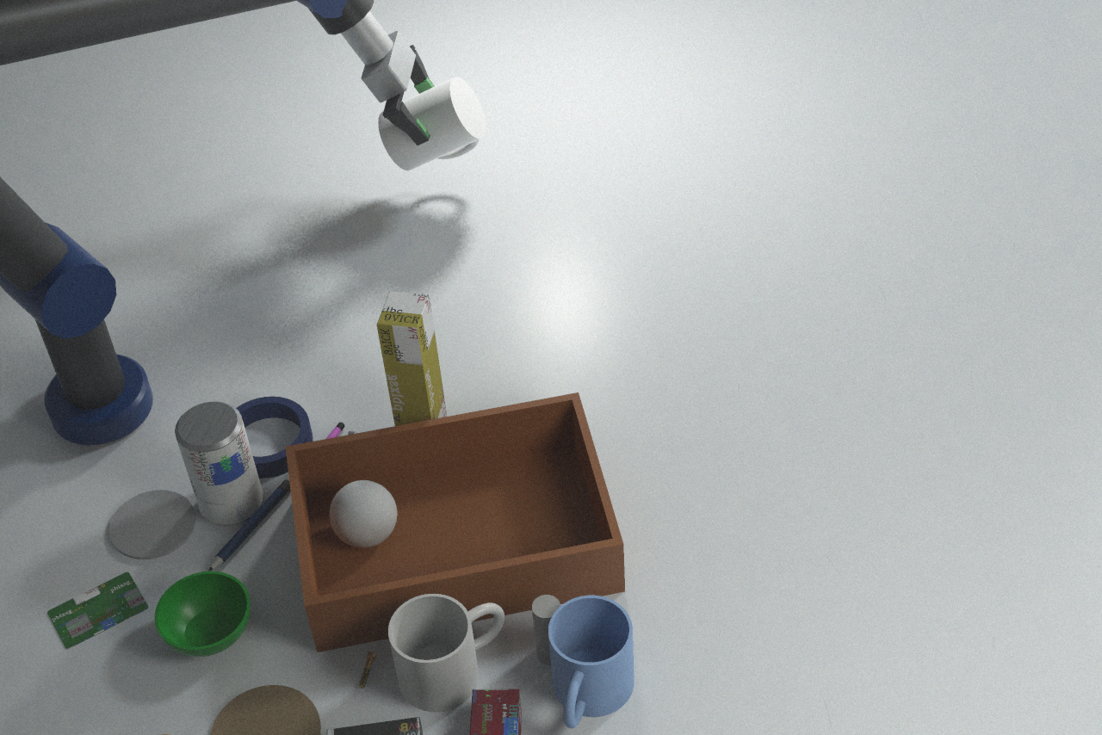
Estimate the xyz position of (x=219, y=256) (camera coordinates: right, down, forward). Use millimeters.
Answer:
(-396, -133, 1958)

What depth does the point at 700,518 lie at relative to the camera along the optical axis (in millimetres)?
1643

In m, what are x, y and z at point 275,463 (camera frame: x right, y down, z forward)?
(-0.285, 0.099, 1.698)

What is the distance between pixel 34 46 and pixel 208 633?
0.57 meters

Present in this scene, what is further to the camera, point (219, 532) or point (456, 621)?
point (219, 532)

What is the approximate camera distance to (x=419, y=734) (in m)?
1.46

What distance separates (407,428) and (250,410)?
207 mm

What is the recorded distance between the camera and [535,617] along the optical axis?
1.49 meters

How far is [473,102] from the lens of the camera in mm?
1930

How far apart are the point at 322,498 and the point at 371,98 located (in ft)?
2.24

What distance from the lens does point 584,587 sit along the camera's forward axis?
1.57m

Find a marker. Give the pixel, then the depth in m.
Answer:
(250, 524), 1.655 m

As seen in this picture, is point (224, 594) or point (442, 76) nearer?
point (224, 594)

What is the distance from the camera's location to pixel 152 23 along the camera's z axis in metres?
1.60

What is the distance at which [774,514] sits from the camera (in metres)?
1.64

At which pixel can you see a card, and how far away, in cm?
(97,610), 160.2 cm

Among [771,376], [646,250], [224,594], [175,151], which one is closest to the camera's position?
[224,594]

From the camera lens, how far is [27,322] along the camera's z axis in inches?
74.60

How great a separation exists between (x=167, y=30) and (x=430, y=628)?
112.9cm
